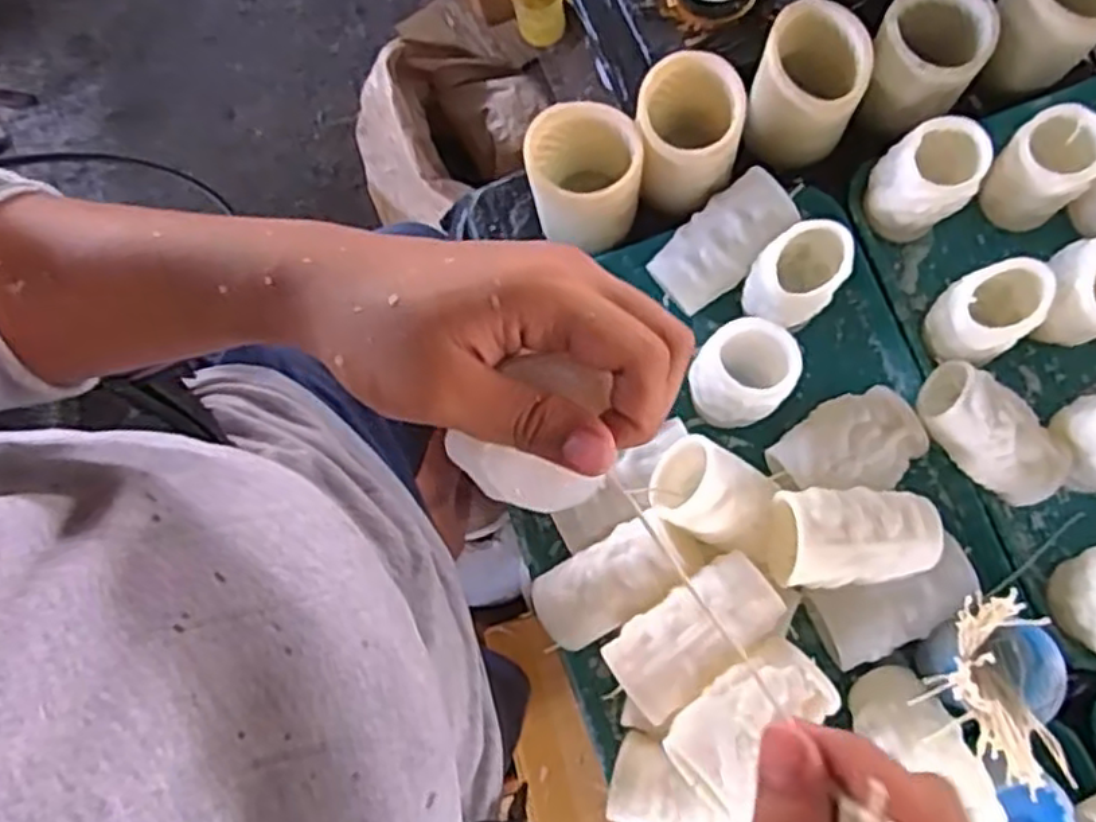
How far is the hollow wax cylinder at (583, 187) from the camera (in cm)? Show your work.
Endpoints: (585, 101), (585, 252)
Real size ≈ 12.1 cm
Size in pixels = 252 − 101 = 151 px
Focal length ≈ 870 px
Depth = focal length × real size ÷ size in pixels = 870 × 12.1 ÷ 151 = 69.7 cm
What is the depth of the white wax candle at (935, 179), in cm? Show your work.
Endpoints: (868, 226), (985, 131)
Real size ≈ 12.1 cm
Size in pixels = √((985 − 868)² + (226 − 131)²) = 151 px
Depth = focal length × real size ÷ size in pixels = 870 × 12.1 ÷ 151 = 69.7 cm
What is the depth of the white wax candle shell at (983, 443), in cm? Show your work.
Endpoints: (930, 373), (1053, 496)
Real size ≈ 13.2 cm
Size in pixels = √((1053 − 930)² + (496 − 373)²) = 174 px
Depth = focal length × real size ÷ size in pixels = 870 × 13.2 ÷ 174 = 66.0 cm
